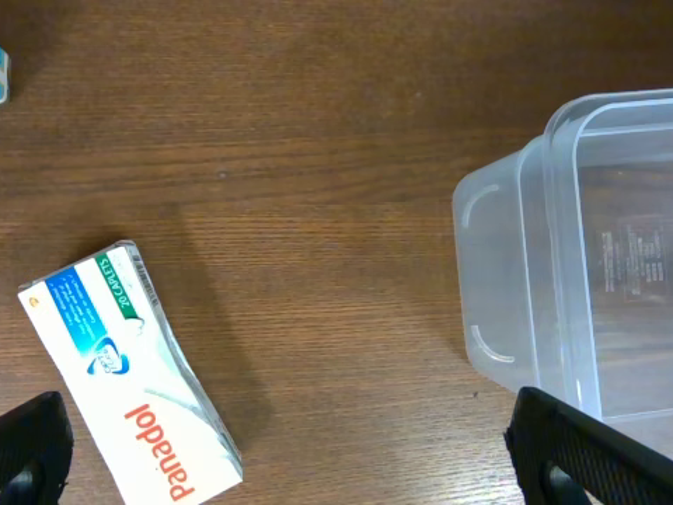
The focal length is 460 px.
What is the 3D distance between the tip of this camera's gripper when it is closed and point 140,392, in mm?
120

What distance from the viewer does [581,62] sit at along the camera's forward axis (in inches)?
11.12

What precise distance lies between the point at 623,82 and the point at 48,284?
332 millimetres

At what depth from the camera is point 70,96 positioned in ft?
0.707

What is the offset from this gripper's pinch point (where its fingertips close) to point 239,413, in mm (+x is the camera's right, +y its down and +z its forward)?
(-41, 48, 135)

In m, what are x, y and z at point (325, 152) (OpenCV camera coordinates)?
(-0.006, -0.054, 0.245)

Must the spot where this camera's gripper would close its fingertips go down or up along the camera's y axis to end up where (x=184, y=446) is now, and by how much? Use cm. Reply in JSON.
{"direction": "down", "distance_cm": 5.1}

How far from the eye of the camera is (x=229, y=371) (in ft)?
0.751

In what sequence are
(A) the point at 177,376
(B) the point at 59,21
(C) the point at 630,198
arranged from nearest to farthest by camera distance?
(A) the point at 177,376 < (B) the point at 59,21 < (C) the point at 630,198

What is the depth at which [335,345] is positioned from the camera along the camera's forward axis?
24.2 cm

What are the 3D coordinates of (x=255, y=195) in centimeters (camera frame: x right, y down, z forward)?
(-4.3, -3.0, 23.5)

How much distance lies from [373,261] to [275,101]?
100 millimetres

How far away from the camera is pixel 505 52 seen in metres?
0.271

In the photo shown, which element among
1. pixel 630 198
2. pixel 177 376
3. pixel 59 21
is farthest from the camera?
pixel 630 198

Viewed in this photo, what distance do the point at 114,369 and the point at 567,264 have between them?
0.183 metres

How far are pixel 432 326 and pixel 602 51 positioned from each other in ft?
0.640

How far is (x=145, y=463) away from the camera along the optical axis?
18.8cm

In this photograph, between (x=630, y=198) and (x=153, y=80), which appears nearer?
(x=153, y=80)

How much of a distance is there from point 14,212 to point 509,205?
261 mm

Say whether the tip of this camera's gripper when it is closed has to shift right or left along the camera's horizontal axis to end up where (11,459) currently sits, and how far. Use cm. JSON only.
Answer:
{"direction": "left", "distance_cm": 4.4}

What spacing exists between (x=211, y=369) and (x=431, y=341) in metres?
0.119

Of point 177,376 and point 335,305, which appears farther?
point 335,305

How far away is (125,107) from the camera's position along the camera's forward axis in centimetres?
22.2

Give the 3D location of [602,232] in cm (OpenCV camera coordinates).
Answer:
(15.5, -1.2, 28.0)

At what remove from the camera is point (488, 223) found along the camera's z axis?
265 mm

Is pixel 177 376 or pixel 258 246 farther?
pixel 258 246

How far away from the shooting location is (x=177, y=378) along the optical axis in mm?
192
